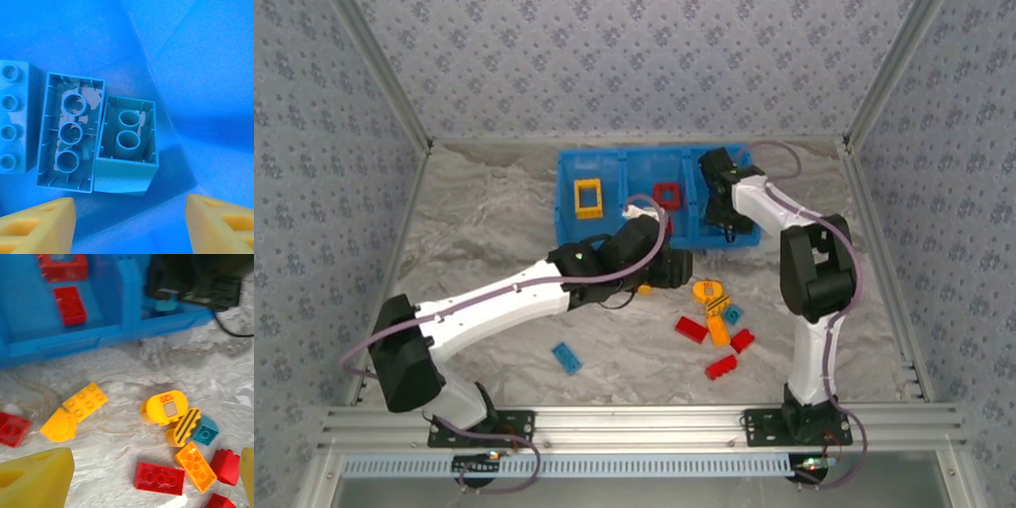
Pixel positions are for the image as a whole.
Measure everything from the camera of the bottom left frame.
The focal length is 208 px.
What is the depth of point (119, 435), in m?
0.286
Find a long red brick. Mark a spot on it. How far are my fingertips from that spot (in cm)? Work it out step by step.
Where the fingertips would meet: pixel (156, 459), depth: about 9.3 cm
Long red brick: pixel (159, 478), depth: about 27.1 cm
Forward = object depth - fingertip depth = 27.1 - 9.3 = 17.8 cm
Right of the fingertips: about 0.7 cm
Down from the fingertips: about 9.3 cm
Straight-line distance = sqrt(forward^2 + right^2 + down^2) = sqrt(17.8^2 + 0.7^2 + 9.3^2) = 20.1 cm
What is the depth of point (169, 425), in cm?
31.1
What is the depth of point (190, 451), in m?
0.295
